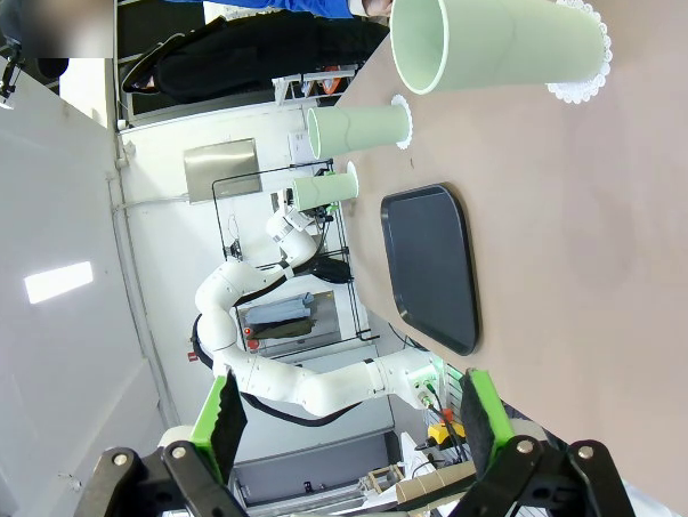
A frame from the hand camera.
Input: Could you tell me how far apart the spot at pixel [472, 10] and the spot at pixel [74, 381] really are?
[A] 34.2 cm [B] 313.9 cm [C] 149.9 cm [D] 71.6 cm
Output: B
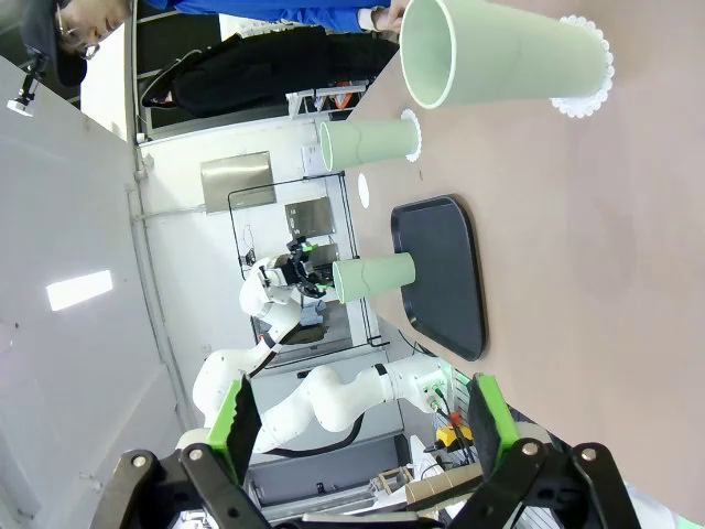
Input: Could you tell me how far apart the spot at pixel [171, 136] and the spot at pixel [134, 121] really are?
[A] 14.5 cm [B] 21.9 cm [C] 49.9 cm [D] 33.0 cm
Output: C
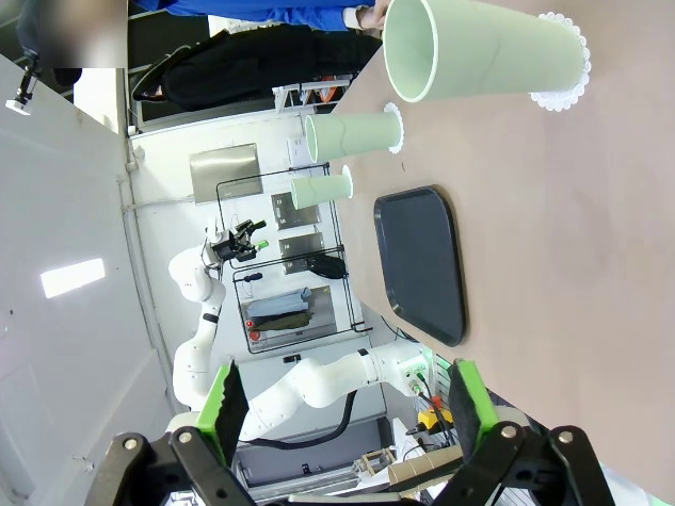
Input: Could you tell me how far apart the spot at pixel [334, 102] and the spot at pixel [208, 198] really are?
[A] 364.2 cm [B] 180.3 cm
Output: B
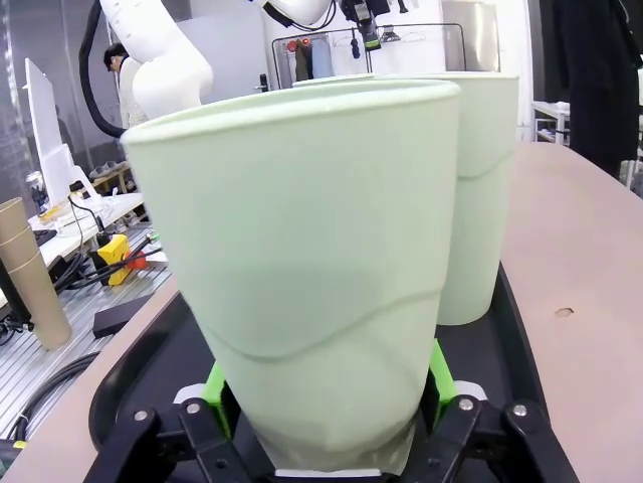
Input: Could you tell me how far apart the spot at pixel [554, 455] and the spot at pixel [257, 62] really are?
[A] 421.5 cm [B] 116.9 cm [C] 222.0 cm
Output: A
